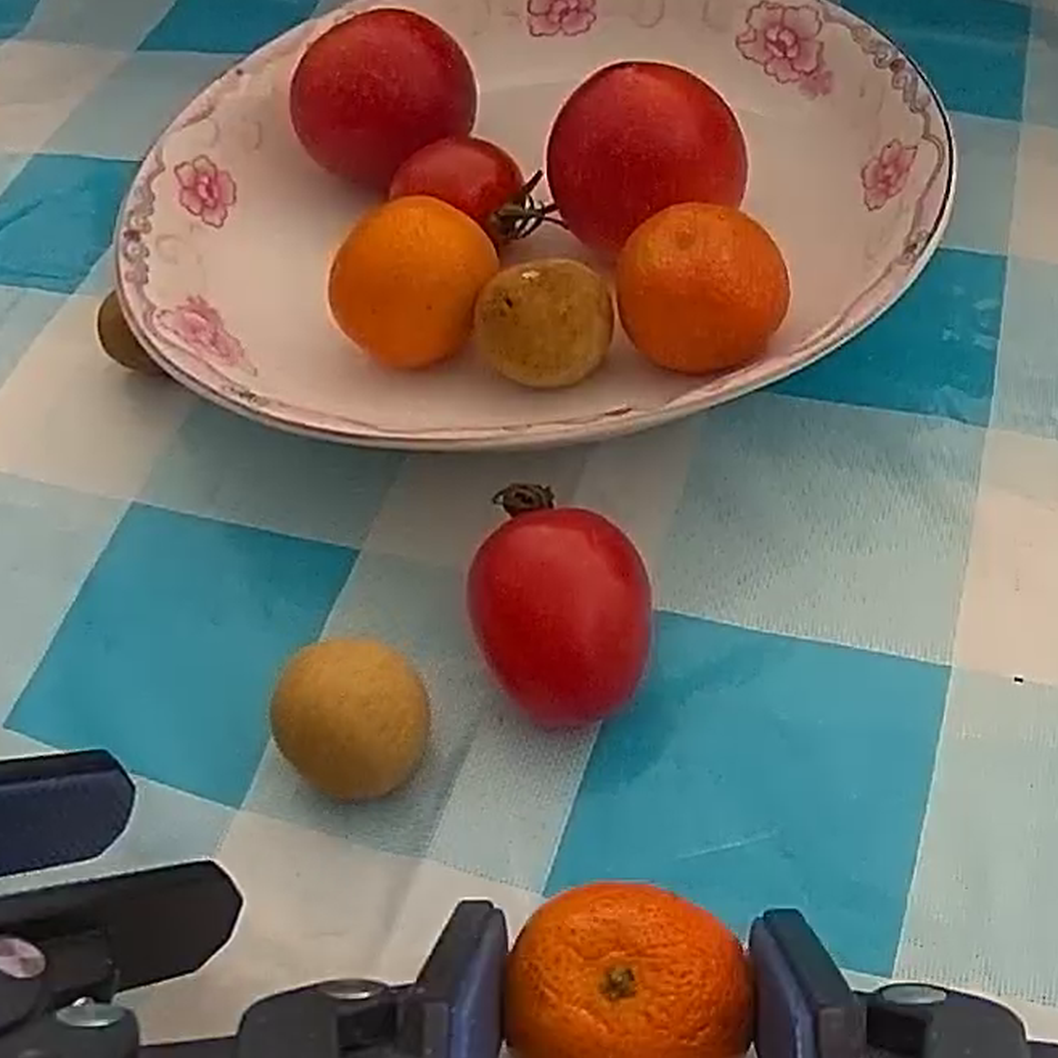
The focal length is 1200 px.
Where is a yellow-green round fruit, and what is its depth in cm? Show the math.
Position in the image: (346, 705)
Edge pixels: (349, 637), (349, 799)
Apparent span = 799 - 637 = 162 px
True span: about 2.6 cm
Distance from the camera = focal length * true span / apparent span = 1200 * 2.6 / 162 = 19.3 cm
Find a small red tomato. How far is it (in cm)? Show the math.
Position in the image: (560, 595)
Edge pixels: (521, 708), (599, 514)
Apparent span = sqrt((599 - 521)^2 + (708 - 514)^2) = 209 px
True span: about 3.4 cm
Distance from the camera = focal length * true span / apparent span = 1200 * 3.4 / 209 = 19.5 cm
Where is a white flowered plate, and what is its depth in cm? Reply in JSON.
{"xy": [229, 225], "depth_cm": 25.8}
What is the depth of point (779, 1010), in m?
0.11
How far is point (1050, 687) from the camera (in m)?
0.20
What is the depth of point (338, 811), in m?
0.20
